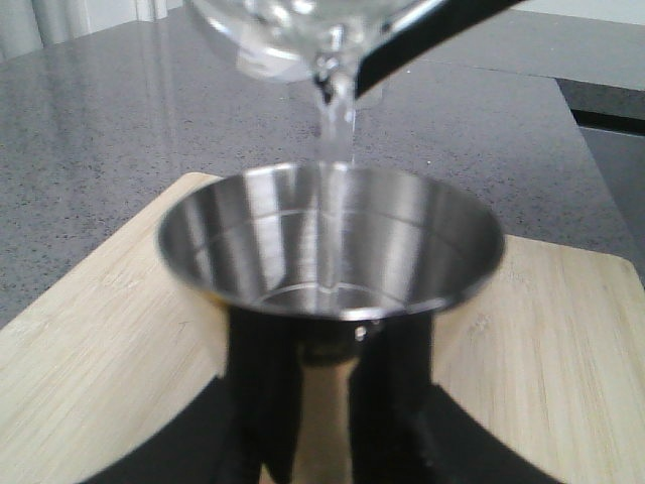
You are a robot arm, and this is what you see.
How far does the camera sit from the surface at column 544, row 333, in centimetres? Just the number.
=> 22.8
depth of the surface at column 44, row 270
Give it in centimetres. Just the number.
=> 26.6
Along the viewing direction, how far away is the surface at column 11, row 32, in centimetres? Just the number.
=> 57.6
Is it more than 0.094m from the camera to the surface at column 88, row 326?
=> yes
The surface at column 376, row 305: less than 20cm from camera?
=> yes
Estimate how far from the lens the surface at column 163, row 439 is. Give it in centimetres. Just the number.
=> 6.7
